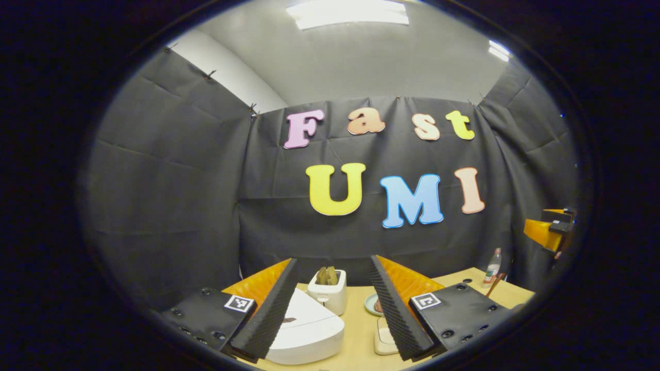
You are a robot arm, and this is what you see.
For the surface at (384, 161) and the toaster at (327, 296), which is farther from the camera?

surface at (384, 161)

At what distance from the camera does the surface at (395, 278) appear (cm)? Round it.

10

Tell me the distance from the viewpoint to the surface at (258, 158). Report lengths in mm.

1097

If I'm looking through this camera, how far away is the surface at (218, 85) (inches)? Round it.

31

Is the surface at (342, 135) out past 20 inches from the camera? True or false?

True.

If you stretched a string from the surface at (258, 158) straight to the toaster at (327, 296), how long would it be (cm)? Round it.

106

